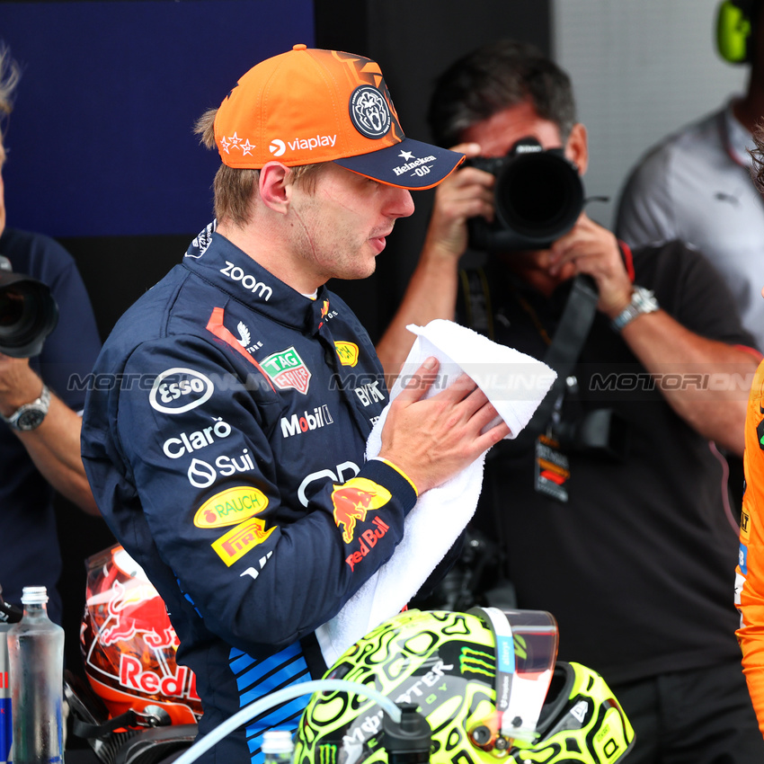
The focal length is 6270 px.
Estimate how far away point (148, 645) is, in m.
7.009
